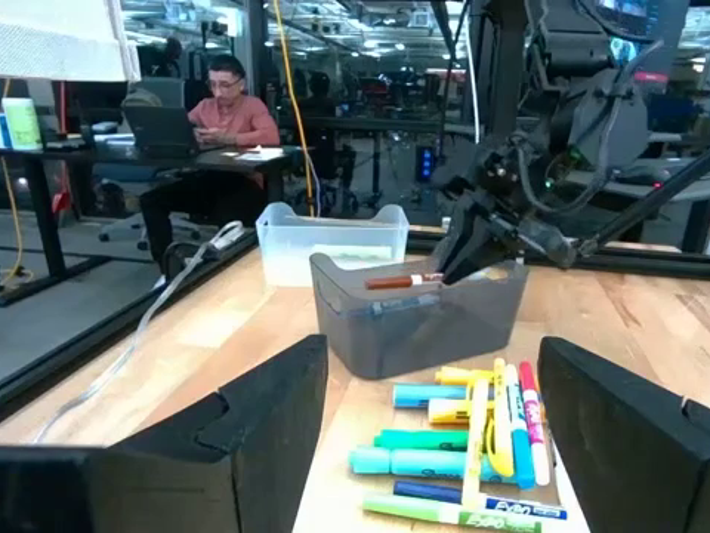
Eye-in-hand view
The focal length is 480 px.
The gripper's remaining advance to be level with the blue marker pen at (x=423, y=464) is 15.5 cm.
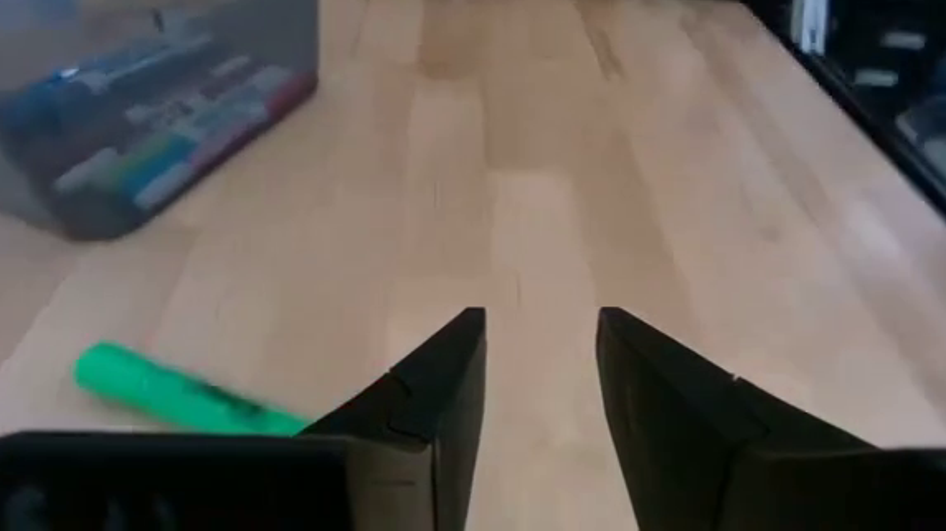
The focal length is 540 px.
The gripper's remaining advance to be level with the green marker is 5.7 cm.
